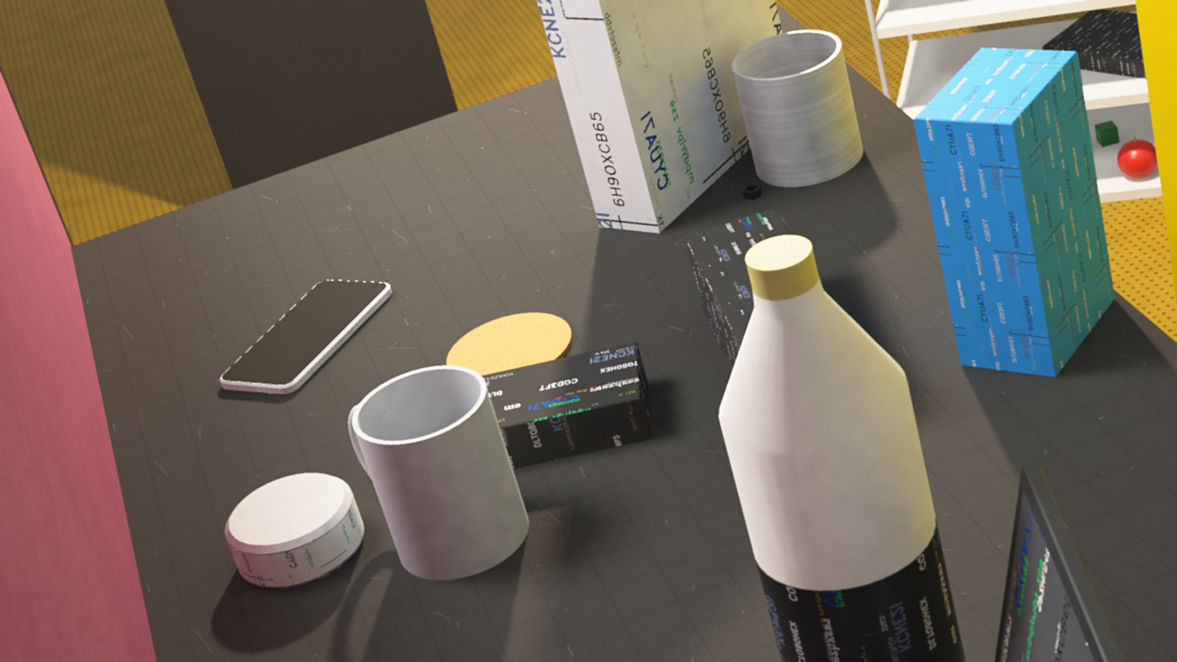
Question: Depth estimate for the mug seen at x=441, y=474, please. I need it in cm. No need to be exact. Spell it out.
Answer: one hundred thirty-eight centimetres

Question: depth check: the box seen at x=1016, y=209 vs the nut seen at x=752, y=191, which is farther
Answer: the nut

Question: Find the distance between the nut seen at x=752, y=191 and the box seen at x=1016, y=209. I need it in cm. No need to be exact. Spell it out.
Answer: thirty-nine centimetres

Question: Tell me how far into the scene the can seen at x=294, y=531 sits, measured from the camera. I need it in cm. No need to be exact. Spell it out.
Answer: one hundred forty-four centimetres

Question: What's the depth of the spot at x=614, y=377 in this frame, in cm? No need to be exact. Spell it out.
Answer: one hundred fifty-one centimetres

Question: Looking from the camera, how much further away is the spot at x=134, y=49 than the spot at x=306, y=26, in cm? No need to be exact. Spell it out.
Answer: one hundred ten centimetres

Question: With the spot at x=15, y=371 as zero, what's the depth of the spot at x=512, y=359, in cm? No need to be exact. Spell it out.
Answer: thirty-nine centimetres

